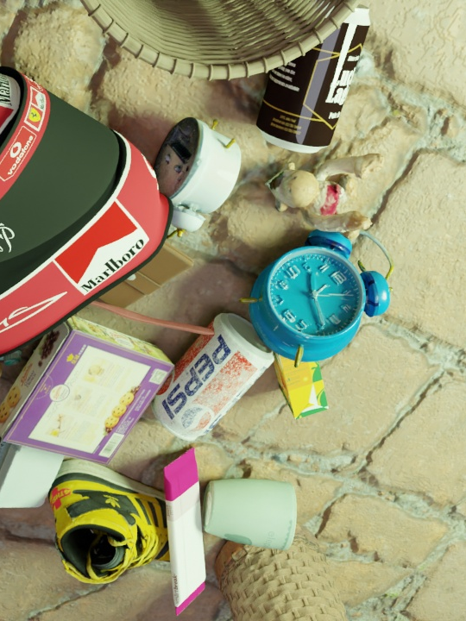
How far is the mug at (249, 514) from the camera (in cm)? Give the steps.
Endpoints: (203, 514), (297, 514)
Physical size ≈ 11.9 cm
Size in pixels = 297 − 203 = 94 px
Focal length ≈ 790 px
Depth = focal length × physical size ÷ size in pixels = 790 × 11.9 ÷ 94 = 100.0 cm
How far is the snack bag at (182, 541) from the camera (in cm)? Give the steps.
Endpoints: (179, 457), (190, 602)
Physical size ≈ 17.9 cm
Size in pixels = √((190 − 179)² + (602 − 457)²) = 145 px
Depth = focal length × physical size ÷ size in pixels = 790 × 17.9 ÷ 145 = 97.5 cm
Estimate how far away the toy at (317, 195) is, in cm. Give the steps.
Endpoints: (266, 185), (382, 156)
Physical size ≈ 11.8 cm
Size in pixels = √((382 − 266)² + (185 − 156)²) = 120 px
Depth = focal length × physical size ÷ size in pixels = 790 × 11.8 ÷ 120 = 77.7 cm
